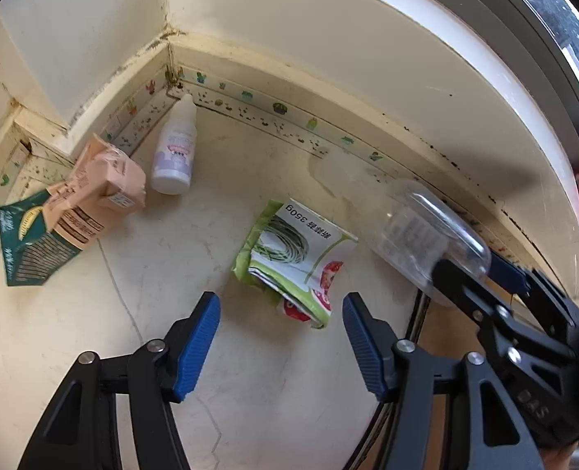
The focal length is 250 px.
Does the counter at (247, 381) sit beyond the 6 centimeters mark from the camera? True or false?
true
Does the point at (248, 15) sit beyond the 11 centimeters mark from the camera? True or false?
true
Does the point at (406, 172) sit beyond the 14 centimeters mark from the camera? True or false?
true
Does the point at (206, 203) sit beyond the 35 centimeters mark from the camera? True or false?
false
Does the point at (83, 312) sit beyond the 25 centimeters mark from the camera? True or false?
false
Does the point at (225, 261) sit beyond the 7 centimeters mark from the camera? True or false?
true
